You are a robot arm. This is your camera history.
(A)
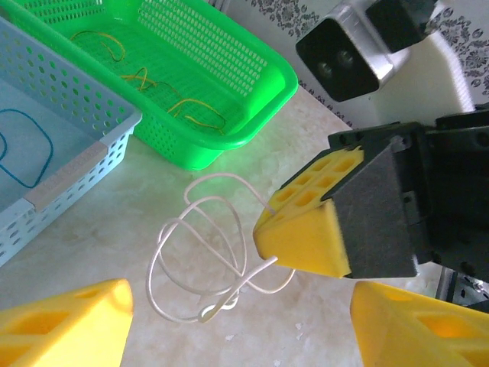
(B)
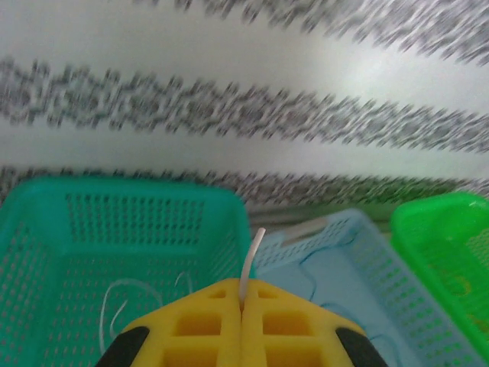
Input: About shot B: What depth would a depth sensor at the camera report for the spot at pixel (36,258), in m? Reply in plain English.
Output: The spot at pixel (36,258) has a depth from the camera of 0.338 m.
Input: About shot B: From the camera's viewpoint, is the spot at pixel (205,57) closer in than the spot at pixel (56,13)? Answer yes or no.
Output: No.
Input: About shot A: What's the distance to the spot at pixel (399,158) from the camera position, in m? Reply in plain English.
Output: The distance between the lens and the spot at pixel (399,158) is 0.133 m.
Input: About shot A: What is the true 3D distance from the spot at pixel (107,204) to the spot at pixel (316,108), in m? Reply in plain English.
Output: The spot at pixel (107,204) and the spot at pixel (316,108) are 0.456 m apart.
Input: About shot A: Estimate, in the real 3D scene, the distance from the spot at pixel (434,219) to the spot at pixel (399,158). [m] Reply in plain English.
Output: From the spot at pixel (434,219) to the spot at pixel (399,158) it is 0.032 m.
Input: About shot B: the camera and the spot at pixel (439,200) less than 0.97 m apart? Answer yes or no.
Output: Yes.
